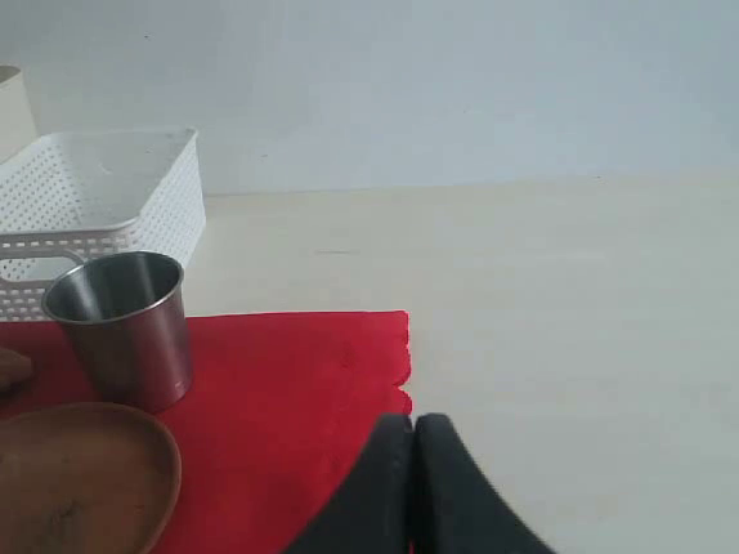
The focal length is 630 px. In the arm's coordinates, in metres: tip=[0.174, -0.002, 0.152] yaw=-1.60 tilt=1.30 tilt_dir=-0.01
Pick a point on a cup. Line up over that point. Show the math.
Cup: pixel (122, 326)
Spot straight below the gripper: below the picture
Gap right in the picture ≈ -0.162 m
Gap up in the picture ≈ 0.192 m
Picture right, in the arm's axes = (cos(yaw), sin(yaw)) = (cos(-1.60), sin(-1.60)) = (-0.029, -1.000)
Picture up, in the arm's axes = (-sin(yaw), cos(yaw)) = (1.000, -0.029)
Move = gap right × picture right + gap up × picture up = -0.162 × (-0.029, -1.000) + 0.192 × (1.000, -0.029) = (0.197, 0.156) m
Target = tip + move = (0.174, -0.002) + (0.197, 0.156) = (0.371, 0.154) m
Distance to move = √(0.197² + 0.156²) = 0.251 m
Lined up to begin with (within 0.02 m)? 0.251 ≥ 0.02, so no
